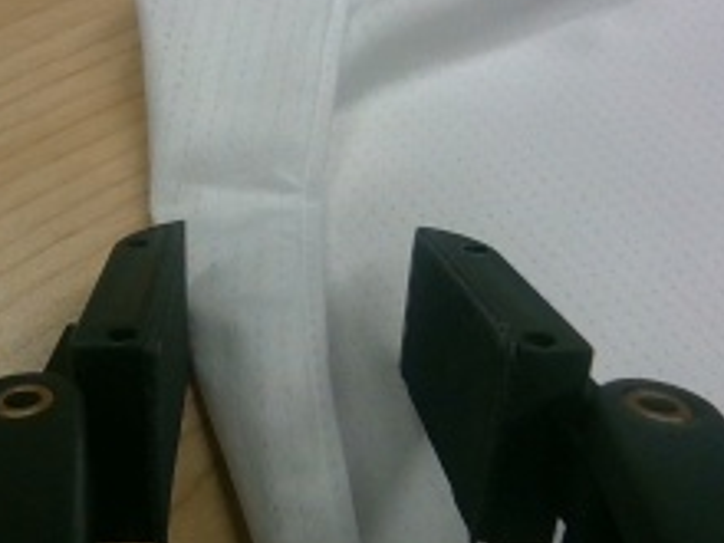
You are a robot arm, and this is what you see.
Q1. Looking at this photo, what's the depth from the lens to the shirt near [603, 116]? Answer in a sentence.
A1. It's about 6.0 inches away.

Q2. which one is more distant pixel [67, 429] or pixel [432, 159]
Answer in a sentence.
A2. Pixel [432, 159], it's more distant.

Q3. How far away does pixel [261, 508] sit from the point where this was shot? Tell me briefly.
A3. 3.5 inches.

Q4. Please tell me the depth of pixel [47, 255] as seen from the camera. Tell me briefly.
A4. 4.4 inches, roughly.

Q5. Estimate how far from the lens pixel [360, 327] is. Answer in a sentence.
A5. It's roughly 4.0 inches from the lens.

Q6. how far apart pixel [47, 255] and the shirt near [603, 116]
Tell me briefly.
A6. Best guess: 4.4 inches.

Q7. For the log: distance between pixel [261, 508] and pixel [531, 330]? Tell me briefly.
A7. About 1.5 inches.

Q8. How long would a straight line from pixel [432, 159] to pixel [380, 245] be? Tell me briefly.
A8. About 1.3 inches apart.

